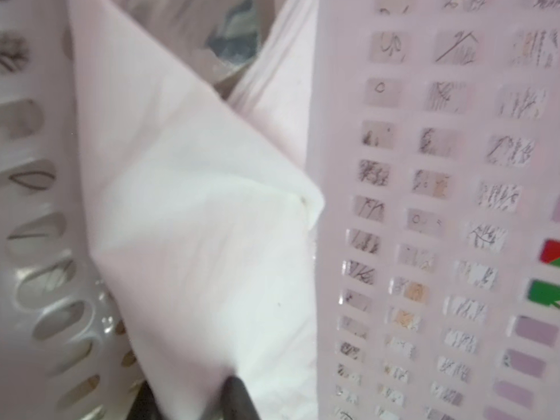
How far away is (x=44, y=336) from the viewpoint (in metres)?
0.073

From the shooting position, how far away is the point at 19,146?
58mm

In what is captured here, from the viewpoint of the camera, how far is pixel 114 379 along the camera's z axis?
0.303 ft

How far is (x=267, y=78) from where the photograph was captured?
70 millimetres

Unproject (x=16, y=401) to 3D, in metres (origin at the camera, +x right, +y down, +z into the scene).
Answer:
(-0.055, 0.038, 0.073)

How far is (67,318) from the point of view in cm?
7.6

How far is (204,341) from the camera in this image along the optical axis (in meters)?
0.081

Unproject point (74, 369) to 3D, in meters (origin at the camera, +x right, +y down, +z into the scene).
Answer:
(-0.047, 0.034, 0.082)

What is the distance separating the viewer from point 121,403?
9.7 cm

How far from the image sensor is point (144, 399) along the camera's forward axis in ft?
0.271

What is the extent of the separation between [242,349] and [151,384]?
0.83 inches

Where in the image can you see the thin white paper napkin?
(196, 204)
